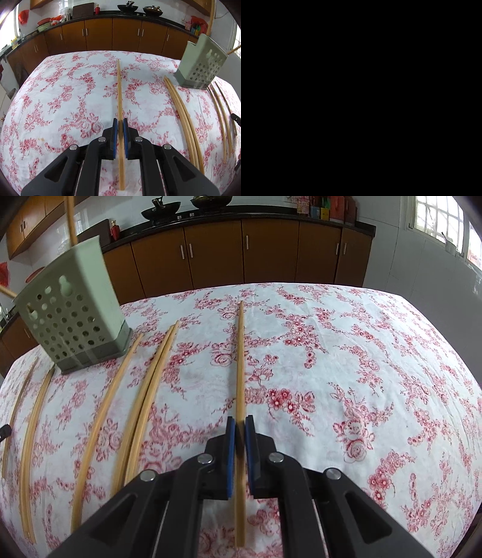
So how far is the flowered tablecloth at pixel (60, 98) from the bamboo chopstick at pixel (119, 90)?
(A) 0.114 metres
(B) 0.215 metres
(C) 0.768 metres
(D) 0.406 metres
(A)
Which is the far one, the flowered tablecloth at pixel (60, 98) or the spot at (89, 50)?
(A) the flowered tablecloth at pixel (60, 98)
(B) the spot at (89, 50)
(B)
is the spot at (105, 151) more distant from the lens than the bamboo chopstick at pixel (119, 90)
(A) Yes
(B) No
(B)
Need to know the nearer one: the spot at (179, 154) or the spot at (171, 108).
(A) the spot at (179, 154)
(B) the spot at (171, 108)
(A)
